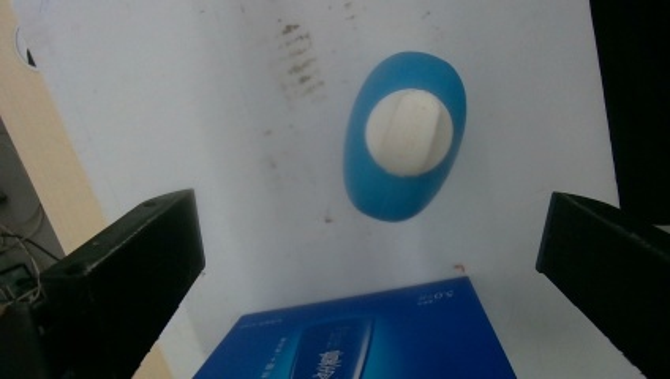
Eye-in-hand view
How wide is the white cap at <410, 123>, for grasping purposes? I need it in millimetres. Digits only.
32

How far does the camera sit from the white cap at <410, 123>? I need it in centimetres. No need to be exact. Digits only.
13

